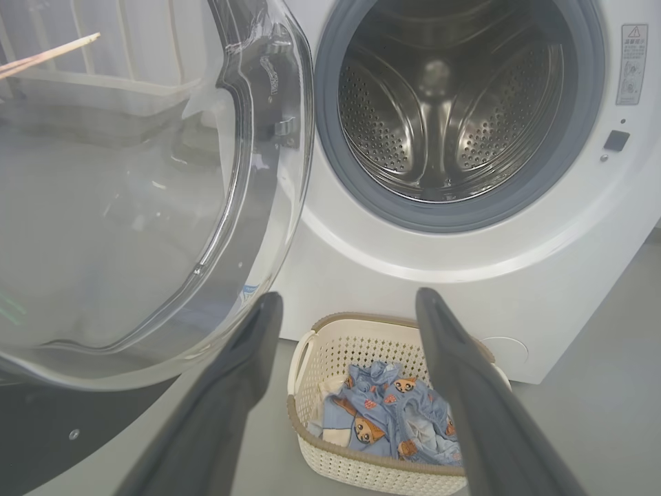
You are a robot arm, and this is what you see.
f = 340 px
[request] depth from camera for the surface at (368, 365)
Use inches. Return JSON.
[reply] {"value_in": 23.5}
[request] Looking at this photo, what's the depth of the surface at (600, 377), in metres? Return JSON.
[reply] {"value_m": 0.637}
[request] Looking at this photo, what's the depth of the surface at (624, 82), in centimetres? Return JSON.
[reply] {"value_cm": 32.6}
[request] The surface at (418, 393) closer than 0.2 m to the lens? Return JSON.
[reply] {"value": false}
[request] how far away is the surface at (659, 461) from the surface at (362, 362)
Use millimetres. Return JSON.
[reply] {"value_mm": 518}
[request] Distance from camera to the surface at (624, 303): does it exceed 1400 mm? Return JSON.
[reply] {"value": false}
